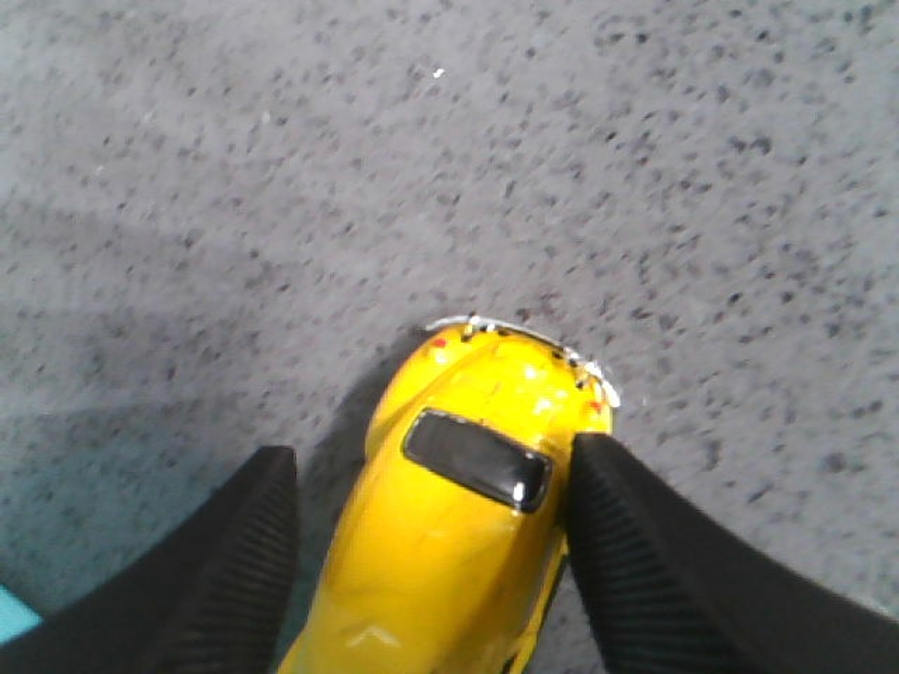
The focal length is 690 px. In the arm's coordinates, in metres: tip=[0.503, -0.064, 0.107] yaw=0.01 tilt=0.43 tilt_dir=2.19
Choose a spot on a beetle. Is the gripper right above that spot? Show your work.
Beetle: at (462, 549)
Going straight down, the gripper lands at: (447, 505)
Gap right in the picture ≈ 0.005 m
Gap up in the picture ≈ -0.003 m
Picture right, in the arm's axes = (cos(yaw), sin(yaw)) = (cos(0.01), sin(0.01)) = (1.000, 0.010)
Picture up, in the arm's axes = (-sin(yaw), cos(yaw)) = (-0.010, 1.000)
Move = gap right · picture right + gap up · picture up = 0.005 · (1.000, 0.010) + (-0.003) · (-0.010, 1.000) = (0.005, -0.003) m
Goal = tip + move = (0.503, -0.064) + (0.005, -0.003) = (0.508, -0.067) m
Length of the move = √(0.005² + (-0.003)²) = 0.006 m
Lined up (within 0.02 m)? 0.006 < 0.02, so yes
